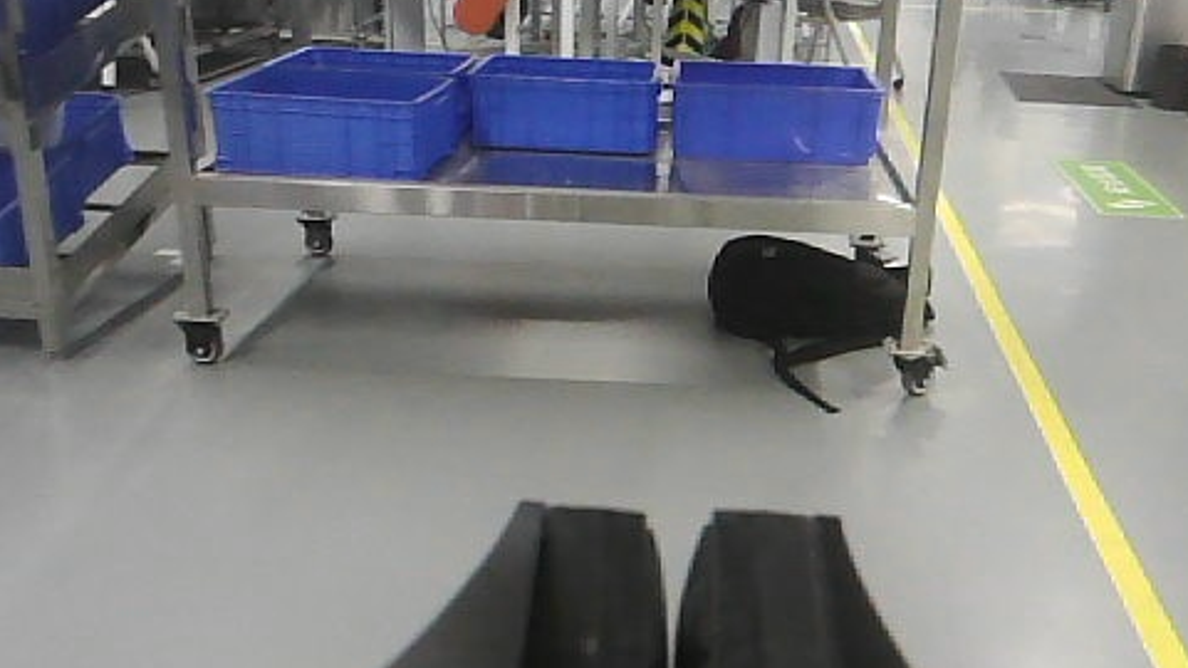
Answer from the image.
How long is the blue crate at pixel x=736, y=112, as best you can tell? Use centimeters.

43.4 centimeters

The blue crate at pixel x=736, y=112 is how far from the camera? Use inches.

102.2 inches

